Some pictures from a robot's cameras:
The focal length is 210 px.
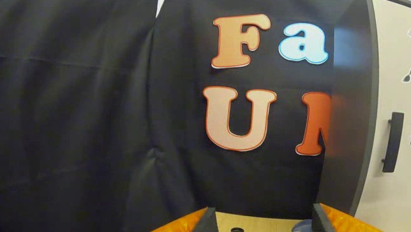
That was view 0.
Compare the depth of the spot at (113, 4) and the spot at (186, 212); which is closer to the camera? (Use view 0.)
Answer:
The spot at (113, 4).
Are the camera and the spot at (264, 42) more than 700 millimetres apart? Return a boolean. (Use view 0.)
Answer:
True
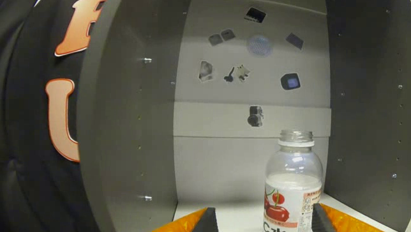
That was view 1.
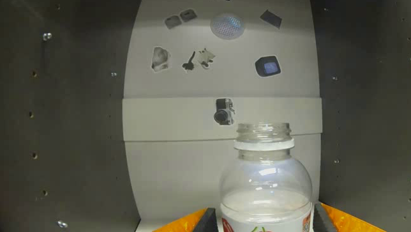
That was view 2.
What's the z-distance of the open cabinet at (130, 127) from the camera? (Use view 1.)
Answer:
Approx. 189 millimetres.
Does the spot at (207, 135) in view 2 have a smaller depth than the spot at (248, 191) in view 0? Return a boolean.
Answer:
True
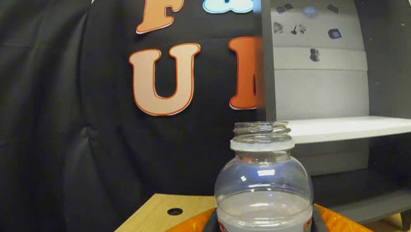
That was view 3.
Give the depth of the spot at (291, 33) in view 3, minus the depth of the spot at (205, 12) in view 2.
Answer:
203 millimetres.
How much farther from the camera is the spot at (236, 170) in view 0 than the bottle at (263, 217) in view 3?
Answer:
812 millimetres.
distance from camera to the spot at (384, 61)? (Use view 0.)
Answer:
Approx. 305 millimetres.
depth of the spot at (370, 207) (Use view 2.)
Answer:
Approx. 196 millimetres.
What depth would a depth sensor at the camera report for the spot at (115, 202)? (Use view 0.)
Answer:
Approx. 726 millimetres.
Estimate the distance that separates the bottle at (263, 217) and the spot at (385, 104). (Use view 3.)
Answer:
Approx. 572 millimetres.
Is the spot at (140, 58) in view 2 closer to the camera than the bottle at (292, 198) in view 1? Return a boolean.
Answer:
False
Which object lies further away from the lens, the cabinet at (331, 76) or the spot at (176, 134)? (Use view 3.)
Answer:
The spot at (176, 134).
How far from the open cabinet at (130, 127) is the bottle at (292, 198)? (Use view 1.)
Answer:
Approx. 180 millimetres.
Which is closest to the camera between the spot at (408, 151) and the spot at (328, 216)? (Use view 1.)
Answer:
The spot at (328, 216).
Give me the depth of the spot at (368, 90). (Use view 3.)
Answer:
Approx. 485 millimetres.
